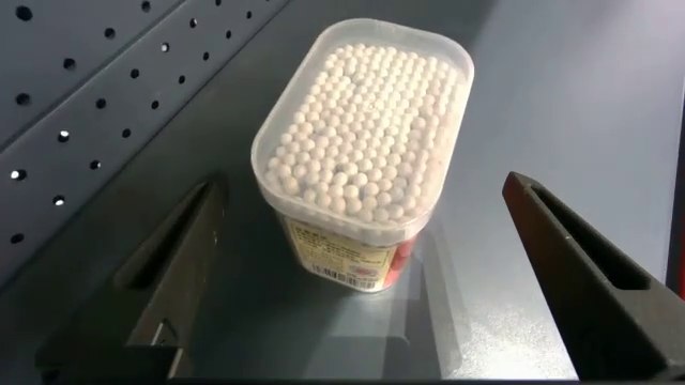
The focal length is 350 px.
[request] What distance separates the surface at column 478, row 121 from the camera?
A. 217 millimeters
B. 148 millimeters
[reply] A.
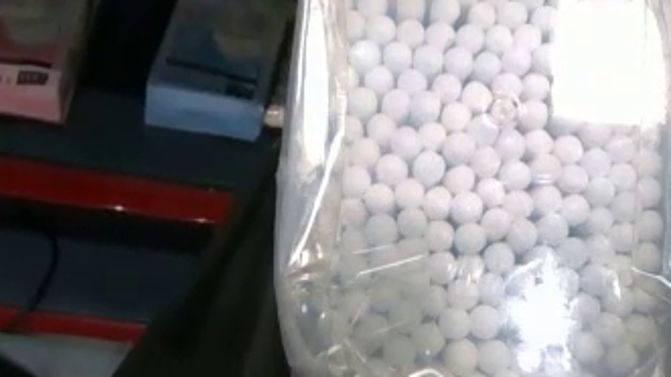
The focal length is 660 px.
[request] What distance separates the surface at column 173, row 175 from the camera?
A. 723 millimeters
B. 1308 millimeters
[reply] A.
